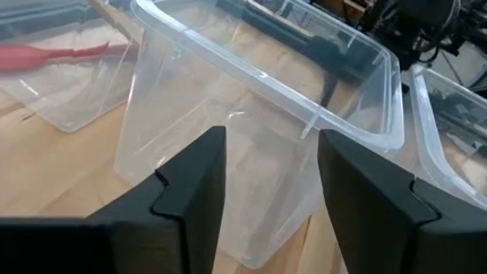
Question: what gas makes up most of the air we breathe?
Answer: nitrogen

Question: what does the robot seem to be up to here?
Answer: it seems to be reaching for or handling a clear plastic bin on a table.

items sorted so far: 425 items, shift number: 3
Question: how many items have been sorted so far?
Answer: 425 items

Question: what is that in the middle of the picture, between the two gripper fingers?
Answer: it's a clear plastic bin.

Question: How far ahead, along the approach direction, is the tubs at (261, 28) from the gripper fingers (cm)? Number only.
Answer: 35.2

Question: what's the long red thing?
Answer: some kind of utensil or handle

